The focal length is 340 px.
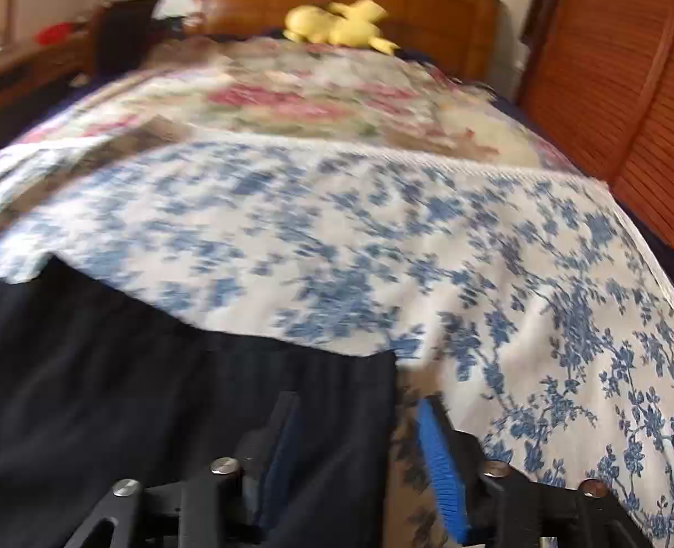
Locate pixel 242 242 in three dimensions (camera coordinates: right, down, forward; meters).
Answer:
(-0.087, -0.030, 0.308)

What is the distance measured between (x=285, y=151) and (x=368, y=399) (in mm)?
385

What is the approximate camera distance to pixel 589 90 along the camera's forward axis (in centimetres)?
71.1

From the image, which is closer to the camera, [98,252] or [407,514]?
[407,514]

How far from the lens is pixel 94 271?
0.26m

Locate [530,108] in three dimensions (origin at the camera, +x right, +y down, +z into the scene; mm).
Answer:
(742, -681, 1082)

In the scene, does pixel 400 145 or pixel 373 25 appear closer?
pixel 400 145

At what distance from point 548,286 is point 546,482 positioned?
20.3 centimetres

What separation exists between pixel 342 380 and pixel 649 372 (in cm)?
30.0

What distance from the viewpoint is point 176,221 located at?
0.33 metres

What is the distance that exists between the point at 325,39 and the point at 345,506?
1.48 m

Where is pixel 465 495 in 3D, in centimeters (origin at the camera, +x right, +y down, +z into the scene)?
(2.9, 4.9, 6.1)

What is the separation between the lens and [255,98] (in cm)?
71.6

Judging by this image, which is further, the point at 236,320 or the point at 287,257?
the point at 287,257

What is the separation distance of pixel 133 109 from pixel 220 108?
0.759 ft

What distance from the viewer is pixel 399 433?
0.19 m

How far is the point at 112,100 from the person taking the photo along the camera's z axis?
2.271ft

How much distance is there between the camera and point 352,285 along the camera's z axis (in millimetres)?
281

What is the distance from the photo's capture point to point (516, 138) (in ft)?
1.84

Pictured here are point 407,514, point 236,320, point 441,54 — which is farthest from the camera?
point 441,54

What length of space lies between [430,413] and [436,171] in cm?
42.7

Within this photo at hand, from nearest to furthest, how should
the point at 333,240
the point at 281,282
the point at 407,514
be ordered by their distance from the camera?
the point at 407,514 < the point at 281,282 < the point at 333,240

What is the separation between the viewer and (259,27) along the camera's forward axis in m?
1.27
